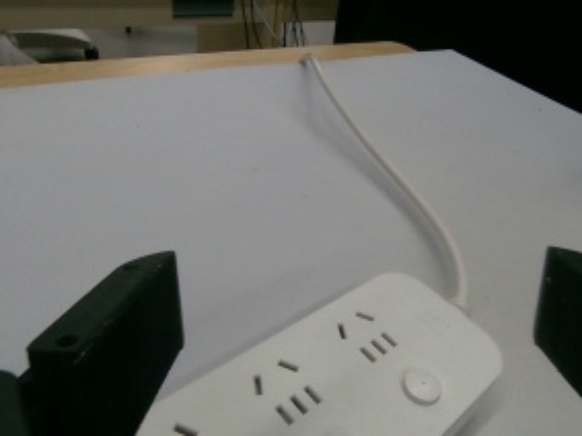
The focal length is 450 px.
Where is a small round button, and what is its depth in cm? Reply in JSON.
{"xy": [422, 387], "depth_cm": 16.4}
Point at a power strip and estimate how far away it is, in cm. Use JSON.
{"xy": [325, 414], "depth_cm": 15.2}
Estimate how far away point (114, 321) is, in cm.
7.2
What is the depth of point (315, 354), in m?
0.17
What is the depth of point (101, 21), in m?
1.29
